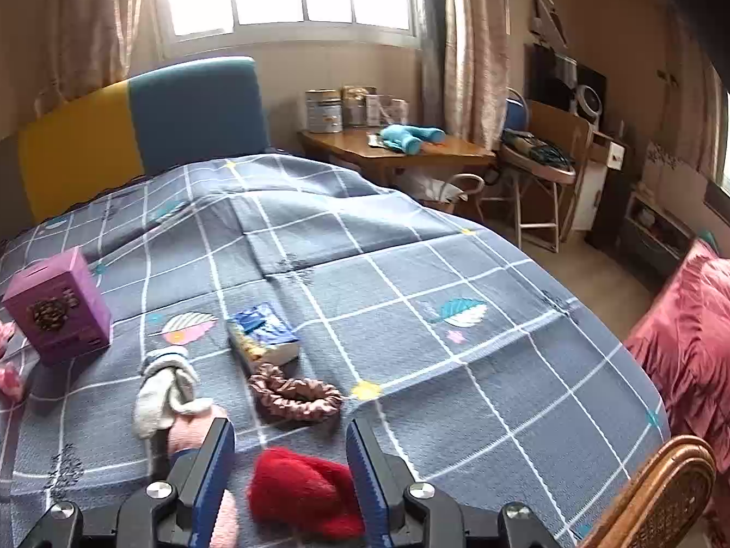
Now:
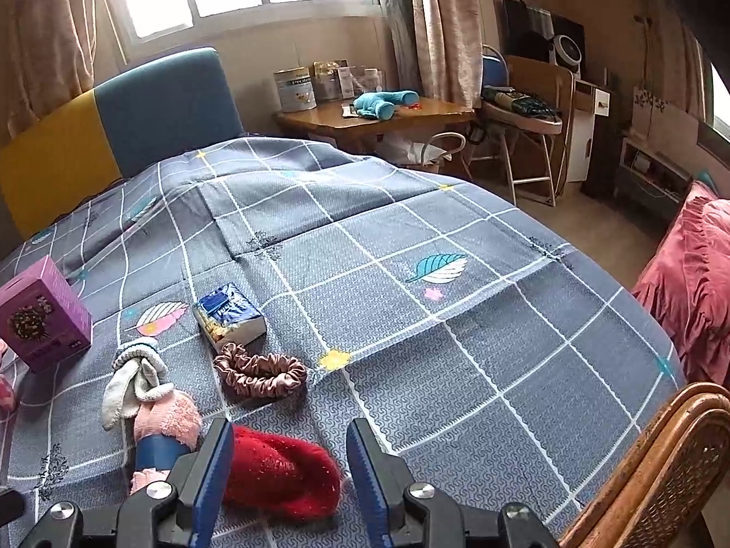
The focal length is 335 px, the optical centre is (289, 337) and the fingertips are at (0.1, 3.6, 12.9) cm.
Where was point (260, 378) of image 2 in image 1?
[296, 401]
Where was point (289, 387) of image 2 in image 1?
[327, 413]
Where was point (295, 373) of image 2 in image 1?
[333, 400]
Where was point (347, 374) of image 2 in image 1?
[379, 405]
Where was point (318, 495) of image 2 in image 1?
[352, 516]
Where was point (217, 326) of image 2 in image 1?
[254, 345]
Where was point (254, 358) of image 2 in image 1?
[290, 381]
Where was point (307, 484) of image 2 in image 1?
[342, 506]
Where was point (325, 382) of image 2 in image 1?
[359, 411]
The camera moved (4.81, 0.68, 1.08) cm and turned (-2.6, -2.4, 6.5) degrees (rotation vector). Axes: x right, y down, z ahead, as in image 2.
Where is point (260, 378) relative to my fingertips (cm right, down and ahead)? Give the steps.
In image 1: (296, 401)
Lens distortion: small
Corrected for the turn = (296, 401) rotated by (2.6, 2.4, -6.5) degrees = (316, 384)
Shift in x = 316 - 260 = 56 px
Pixels from centre = 316 - 289 = 27 px
Depth = (focal length * move right - pixels from centre * move ahead) / shift = (335 * 4.81 - 27 * 1.08) / 56 = (1611.35 - 29.16) / 56 = 1582.19 / 56 = 28.3 cm
Right of the camera = (x - centre x) * depth / focal length = (260 - 289) * 28.3 / 335 = -2.4 cm
Down from the camera = (y - centre y) * depth / focal length = (378 - 337) * 28.3 / 335 = 3.5 cm
Offset = (right, down, depth) - fingertips = (-2.4, 3.5, 28.3) - (0.1, 3.6, 12.9) = (-2.5, -0.1, 15.4) cm
Between the fingers? no
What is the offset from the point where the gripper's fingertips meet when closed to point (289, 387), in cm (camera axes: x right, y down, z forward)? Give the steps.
In image 1: (327, 413)
Lens distortion: small
Corrected for the turn = (327, 413) rotated by (2.6, 2.4, -6.5) degrees = (348, 392)
Shift in x = 348 - 289 = 59 px
Pixels from centre = 348 - 289 = 59 px
Depth = (focal length * move right - pixels from centre * move ahead) / shift = (335 * 4.81 - 59 * 1.08) / 59 = (1611.35 - 63.72) / 59 = 1547.63 / 59 = 26.2 cm
Right of the camera = (x - centre x) * depth / focal length = (289 - 289) * 26.2 / 335 = 0.0 cm
Down from the camera = (y - centre y) * depth / focal length = (387 - 337) * 26.2 / 335 = 3.9 cm
Offset = (right, down, depth) - fingertips = (0.0, 3.9, 26.2) - (0.1, 3.6, 12.9) = (-0.1, 0.3, 13.3) cm
Between the fingers? no
